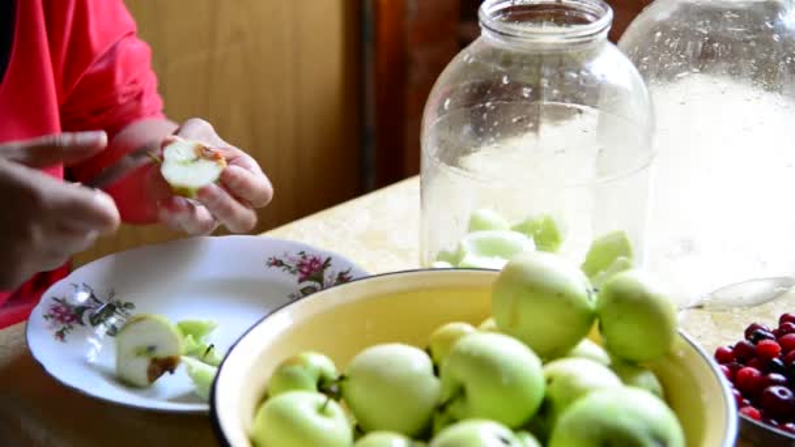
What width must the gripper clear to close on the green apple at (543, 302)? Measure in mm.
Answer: 61 millimeters
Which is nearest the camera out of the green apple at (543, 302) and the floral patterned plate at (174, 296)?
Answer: the green apple
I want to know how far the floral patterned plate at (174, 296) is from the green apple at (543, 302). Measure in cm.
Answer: 35.9 centimeters
